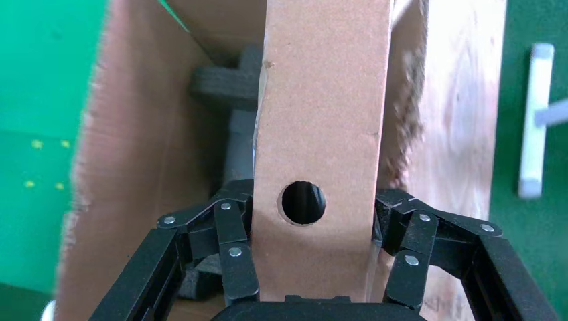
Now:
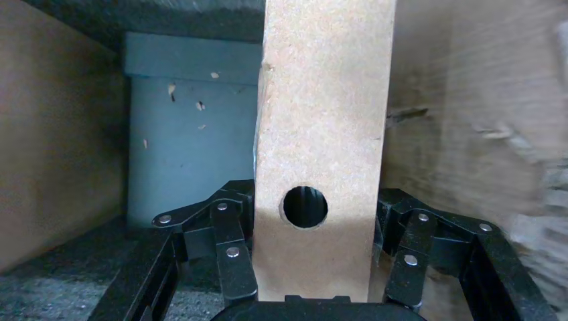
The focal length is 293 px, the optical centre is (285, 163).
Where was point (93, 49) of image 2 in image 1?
[198, 109]
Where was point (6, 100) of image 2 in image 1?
[163, 135]
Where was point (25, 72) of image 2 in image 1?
[171, 122]
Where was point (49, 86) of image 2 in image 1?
[178, 129]
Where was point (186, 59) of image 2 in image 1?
[251, 119]
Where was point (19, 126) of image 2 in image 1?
[164, 149]
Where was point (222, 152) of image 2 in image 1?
hidden
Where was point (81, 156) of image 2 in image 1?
[183, 170]
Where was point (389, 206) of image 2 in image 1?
on the gripper
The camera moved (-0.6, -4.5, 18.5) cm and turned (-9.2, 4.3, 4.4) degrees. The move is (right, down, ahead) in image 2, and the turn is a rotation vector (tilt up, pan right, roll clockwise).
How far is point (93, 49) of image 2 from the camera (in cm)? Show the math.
Same point in image 1: (198, 109)
Lens distortion: small
With the camera's turn undone = (198, 109) rotated by (9.2, -4.3, -4.4) degrees = (163, 65)
Disparity in x = 163 - 93 = 70 px
Pixels from centre = 163 - 285 = -122 px
Depth = (focal length * move right - pixels from centre * move ahead) / disparity = (293 * (-0.6) - (-122) * 18.5) / 70 = (-175.8 - (-2257)) / 70 = 2081.2 / 70 = 29.7 cm
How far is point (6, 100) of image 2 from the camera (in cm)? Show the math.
Same point in image 1: (163, 135)
Lens distortion: small
With the camera's turn undone = (163, 135) rotated by (9.2, -4.3, -4.4) degrees = (129, 96)
Disparity in x = 129 - 6 = 123 px
Pixels from centre = 129 - 285 = -156 px
Depth = (focal length * move right - pixels from centre * move ahead) / disparity = (293 * (-0.6) - (-156) * 18.5) / 123 = (-175.8 - (-2886)) / 123 = 2710.2 / 123 = 22.0 cm
